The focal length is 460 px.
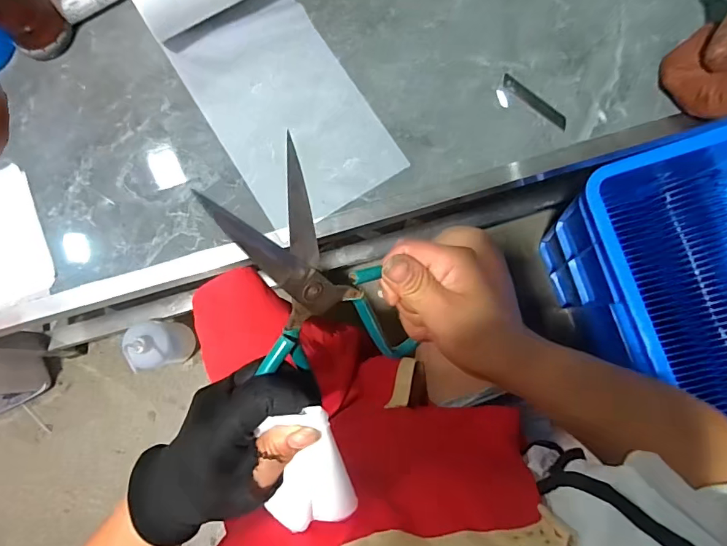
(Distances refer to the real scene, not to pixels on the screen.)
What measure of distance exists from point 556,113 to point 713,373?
1.641ft

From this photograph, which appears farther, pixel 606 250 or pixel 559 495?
pixel 606 250

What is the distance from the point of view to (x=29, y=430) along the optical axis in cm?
91.8

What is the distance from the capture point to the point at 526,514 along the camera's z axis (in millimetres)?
259

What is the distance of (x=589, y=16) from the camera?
0.628 meters

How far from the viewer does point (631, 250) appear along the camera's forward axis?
33.99 inches

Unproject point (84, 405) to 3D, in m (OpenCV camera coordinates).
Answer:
(-0.603, 0.286, 0.932)

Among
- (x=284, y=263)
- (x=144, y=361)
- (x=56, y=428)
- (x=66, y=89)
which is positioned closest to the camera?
(x=284, y=263)

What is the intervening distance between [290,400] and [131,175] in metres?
0.474

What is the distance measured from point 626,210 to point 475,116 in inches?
16.03

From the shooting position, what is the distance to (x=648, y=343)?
627 mm

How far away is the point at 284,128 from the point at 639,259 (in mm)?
675

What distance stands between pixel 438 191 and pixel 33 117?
1.785ft

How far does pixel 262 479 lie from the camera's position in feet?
0.808

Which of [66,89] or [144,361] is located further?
[144,361]

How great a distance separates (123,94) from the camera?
0.598 m

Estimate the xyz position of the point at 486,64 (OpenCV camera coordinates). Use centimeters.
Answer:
(15.6, -26.7, 61.7)

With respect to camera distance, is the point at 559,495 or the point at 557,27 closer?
the point at 559,495

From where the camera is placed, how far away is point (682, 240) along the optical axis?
851mm

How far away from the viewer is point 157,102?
1.948ft

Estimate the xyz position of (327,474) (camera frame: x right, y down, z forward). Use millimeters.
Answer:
(-22, 117, 259)

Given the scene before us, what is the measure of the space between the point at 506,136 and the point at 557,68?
0.116 m

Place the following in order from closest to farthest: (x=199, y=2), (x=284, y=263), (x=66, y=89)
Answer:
1. (x=284, y=263)
2. (x=199, y=2)
3. (x=66, y=89)
